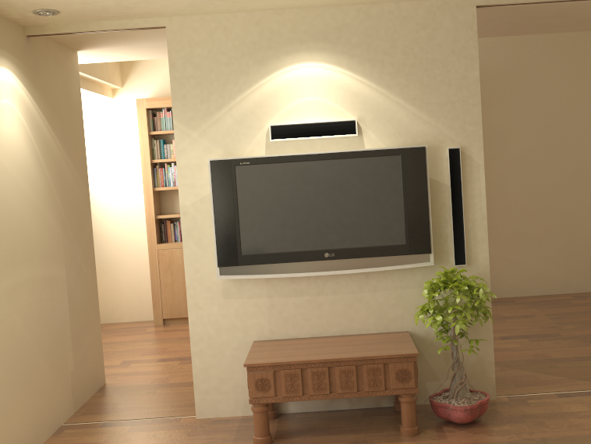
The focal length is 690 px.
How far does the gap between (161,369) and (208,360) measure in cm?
144

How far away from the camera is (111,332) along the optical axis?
24.4 feet

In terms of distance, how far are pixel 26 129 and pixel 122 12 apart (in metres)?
0.96

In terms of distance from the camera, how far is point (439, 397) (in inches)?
168

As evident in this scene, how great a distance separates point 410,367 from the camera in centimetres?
397

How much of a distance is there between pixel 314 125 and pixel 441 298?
1.39 m

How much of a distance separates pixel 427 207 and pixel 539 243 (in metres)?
3.83

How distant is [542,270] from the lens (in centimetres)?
763

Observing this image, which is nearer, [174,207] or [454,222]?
[454,222]

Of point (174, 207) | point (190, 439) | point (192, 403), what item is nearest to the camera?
point (190, 439)

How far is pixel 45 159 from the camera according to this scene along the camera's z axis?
468 cm

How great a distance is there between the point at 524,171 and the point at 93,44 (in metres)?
4.75

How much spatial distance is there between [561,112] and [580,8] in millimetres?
2857

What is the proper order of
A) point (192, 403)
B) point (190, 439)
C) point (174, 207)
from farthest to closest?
point (174, 207) → point (192, 403) → point (190, 439)

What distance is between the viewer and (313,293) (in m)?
4.50

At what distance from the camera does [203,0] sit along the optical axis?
4.02 meters

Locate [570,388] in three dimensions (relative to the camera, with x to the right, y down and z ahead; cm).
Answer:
(185, 112, 458)

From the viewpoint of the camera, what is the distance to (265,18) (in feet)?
14.3

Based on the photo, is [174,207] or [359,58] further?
[174,207]

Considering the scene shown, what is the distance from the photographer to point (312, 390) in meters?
4.00

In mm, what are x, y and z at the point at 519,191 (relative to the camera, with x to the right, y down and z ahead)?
(2496, -338, 7576)

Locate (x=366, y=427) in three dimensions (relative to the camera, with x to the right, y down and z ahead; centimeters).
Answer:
(43, 125, 422)

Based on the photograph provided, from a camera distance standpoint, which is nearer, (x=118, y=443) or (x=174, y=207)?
(x=118, y=443)
